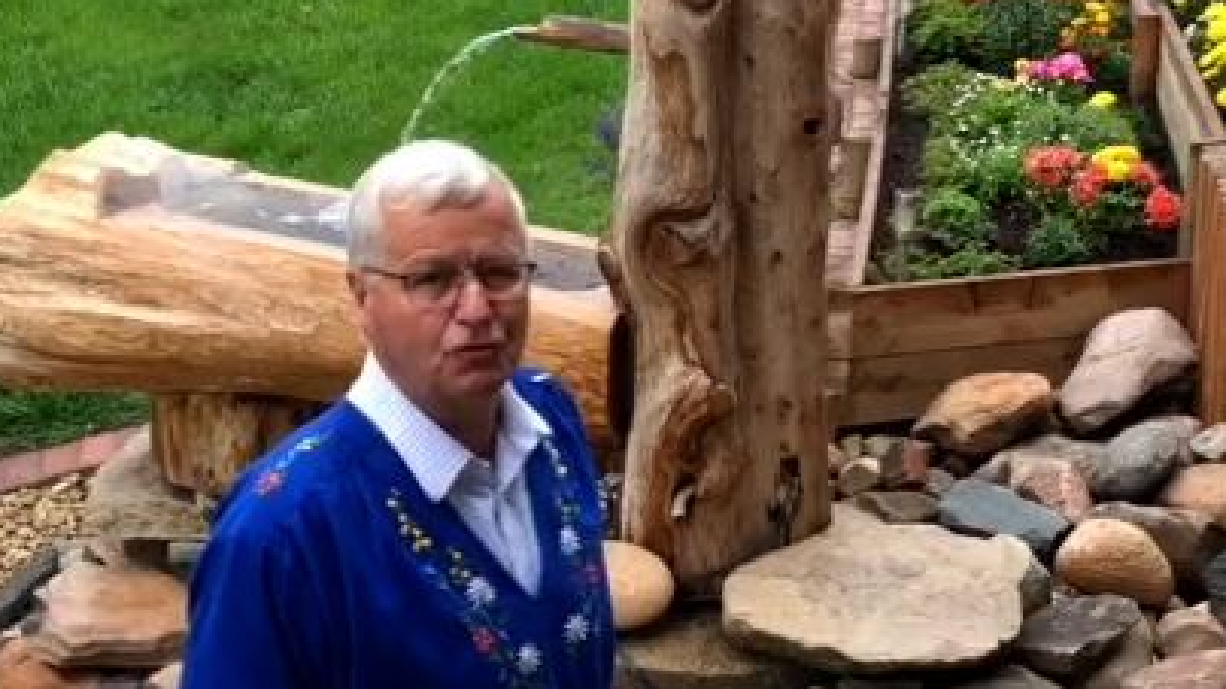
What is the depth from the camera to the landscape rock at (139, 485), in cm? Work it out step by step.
Edge pixels: (126, 439), (203, 539)
Real size parallel to the image plane ≈ 30.2 cm
Apparent size = √((203 - 126)² + (539 - 439)²) = 126 px
Focal length ≈ 2250 px
Distance = focal length · real size / apparent size = 2250 · 30.2 / 126 = 539.3 cm
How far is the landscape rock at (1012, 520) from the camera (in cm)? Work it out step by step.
Edge pixels: (941, 496), (1065, 538)
Real size parallel to the image plane ≈ 27.4 cm
Apparent size = √((1065 - 941)² + (538 - 496)²) = 131 px
Distance = focal length · real size / apparent size = 2250 · 27.4 / 131 = 470.6 cm
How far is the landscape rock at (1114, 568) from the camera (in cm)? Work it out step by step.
Edge pixels: (1055, 556), (1175, 587)
Real size parallel to the image plane ≈ 24.9 cm
Apparent size = √((1175 - 1055)² + (587 - 556)²) = 124 px
Distance = focal length · real size / apparent size = 2250 · 24.9 / 124 = 451.8 cm
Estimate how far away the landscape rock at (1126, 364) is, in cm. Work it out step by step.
Edge pixels: (1057, 406), (1189, 335)
Real size parallel to the image plane ≈ 35.6 cm
Apparent size = √((1189 - 1057)² + (406 - 335)²) = 150 px
Distance = focal length · real size / apparent size = 2250 · 35.6 / 150 = 534.0 cm
